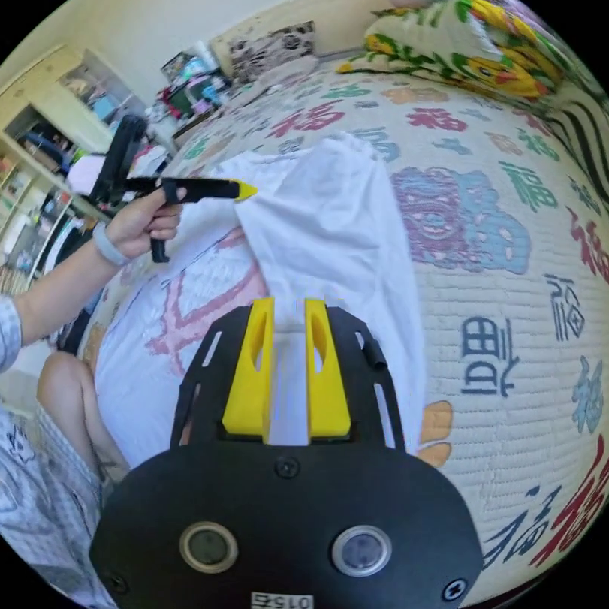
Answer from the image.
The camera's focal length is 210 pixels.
measured depth of the spot at column 311, row 124 ... 35 centimetres.
true distance the spot at column 311, row 124 to the spot at column 220, row 149 ... 32 centimetres.
the spot at column 131, row 459 distance from lens ... 19 centimetres.
measured distance the spot at column 131, row 459 to the spot at column 212, row 213 ... 43 centimetres.
